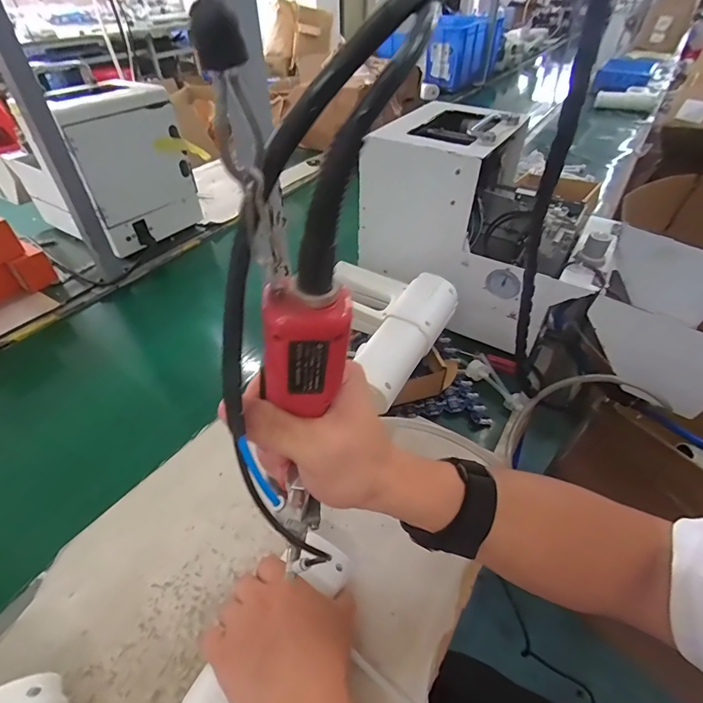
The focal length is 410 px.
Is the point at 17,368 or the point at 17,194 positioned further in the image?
the point at 17,194

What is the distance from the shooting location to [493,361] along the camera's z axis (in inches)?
24.05

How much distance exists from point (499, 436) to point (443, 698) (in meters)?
0.312

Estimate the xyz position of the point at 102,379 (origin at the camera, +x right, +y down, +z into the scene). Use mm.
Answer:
(-566, 63, 932)

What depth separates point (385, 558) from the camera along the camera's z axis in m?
0.408

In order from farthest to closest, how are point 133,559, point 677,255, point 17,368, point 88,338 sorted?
1. point 88,338
2. point 17,368
3. point 677,255
4. point 133,559

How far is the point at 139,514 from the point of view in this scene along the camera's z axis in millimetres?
436

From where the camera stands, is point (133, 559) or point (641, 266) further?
point (641, 266)

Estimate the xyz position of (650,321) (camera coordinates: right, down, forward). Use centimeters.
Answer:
(35.7, -3.6, 49.0)

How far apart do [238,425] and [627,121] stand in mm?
2429

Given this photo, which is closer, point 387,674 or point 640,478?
point 387,674

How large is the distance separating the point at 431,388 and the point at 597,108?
2002mm

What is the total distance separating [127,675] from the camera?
0.350m

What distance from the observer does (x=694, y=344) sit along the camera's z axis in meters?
0.484

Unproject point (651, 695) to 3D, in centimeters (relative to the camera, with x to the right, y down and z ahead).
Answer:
(36.1, 41.4, 49.4)

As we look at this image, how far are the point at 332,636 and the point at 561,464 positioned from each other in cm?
65.6

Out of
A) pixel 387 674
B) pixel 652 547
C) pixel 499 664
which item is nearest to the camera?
pixel 652 547

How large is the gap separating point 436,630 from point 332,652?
0.418 feet

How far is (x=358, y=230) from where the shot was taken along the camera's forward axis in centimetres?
63.8

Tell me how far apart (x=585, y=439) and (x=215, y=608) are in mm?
653

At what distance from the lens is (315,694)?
10.71 inches

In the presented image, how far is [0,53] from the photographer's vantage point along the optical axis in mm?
552

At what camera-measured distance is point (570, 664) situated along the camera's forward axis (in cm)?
53.7
